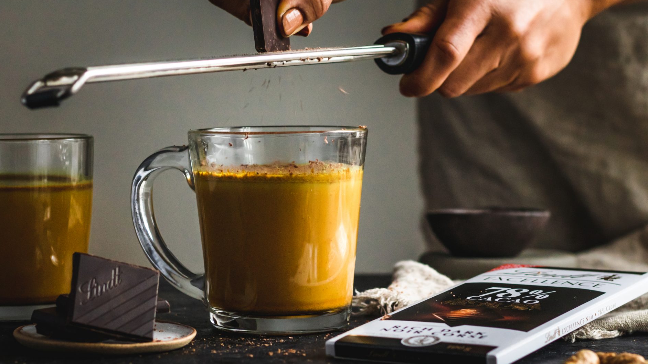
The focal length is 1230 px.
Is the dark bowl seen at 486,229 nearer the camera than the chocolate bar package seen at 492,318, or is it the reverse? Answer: chocolate bar package
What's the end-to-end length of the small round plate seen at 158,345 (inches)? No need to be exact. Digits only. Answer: 3
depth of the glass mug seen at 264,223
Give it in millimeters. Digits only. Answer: 626
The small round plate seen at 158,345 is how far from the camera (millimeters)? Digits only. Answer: 590
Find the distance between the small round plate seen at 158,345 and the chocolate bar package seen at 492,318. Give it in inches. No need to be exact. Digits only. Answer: 6
